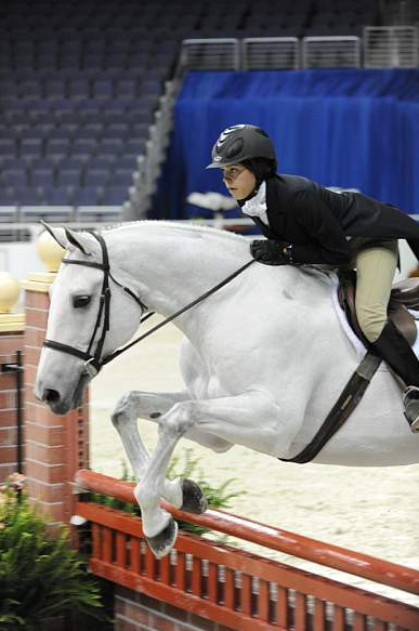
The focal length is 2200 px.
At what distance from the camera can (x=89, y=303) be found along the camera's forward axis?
19.0 feet

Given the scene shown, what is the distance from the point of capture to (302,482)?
34.8 ft

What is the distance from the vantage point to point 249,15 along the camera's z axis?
35.0 meters

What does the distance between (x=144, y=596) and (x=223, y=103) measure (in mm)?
23135

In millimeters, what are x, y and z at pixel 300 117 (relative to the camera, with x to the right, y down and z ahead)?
(1204, -2623, 29174)

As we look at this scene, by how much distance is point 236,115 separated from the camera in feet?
97.3

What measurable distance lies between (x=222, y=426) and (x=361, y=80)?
24.3 metres

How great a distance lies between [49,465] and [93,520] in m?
0.26

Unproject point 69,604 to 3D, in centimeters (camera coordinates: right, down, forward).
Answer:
(-43, 90, 686)

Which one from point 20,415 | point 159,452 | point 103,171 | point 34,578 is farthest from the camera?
point 103,171

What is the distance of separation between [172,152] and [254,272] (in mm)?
24858

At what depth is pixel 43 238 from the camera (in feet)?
24.0

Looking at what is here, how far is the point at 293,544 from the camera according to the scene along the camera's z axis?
5640mm

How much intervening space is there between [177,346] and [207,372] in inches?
551

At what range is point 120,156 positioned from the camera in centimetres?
2981

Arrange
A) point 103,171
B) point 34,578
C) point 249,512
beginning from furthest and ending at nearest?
point 103,171 → point 249,512 → point 34,578

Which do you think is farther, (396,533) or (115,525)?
(396,533)

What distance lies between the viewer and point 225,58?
32.3 metres

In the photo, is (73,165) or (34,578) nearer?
(34,578)

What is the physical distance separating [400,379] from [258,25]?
28723mm

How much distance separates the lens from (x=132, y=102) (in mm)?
30939

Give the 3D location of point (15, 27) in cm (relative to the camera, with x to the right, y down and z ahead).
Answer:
(-305, -453, 3469)
